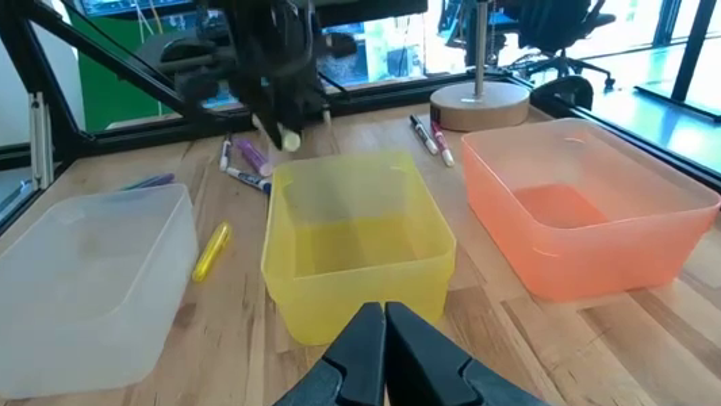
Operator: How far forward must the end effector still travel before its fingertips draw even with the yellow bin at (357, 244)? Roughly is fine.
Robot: 29cm
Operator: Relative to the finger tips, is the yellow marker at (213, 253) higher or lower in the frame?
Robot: higher
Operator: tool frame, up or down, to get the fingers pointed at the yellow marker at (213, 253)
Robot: down
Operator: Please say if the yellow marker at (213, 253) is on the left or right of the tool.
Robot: left
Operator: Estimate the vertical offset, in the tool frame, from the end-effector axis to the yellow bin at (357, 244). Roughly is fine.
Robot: 9cm down
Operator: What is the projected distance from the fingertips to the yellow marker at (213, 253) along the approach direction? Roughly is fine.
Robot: 29cm
